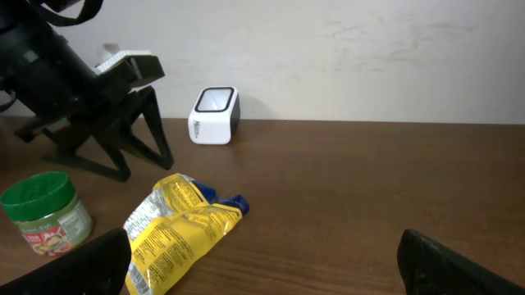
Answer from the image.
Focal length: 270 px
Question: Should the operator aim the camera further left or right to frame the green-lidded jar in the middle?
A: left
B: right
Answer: A

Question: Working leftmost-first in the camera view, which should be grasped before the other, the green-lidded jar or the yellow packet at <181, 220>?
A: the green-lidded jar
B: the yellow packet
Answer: A

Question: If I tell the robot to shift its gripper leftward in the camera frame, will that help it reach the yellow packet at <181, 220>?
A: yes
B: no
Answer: A

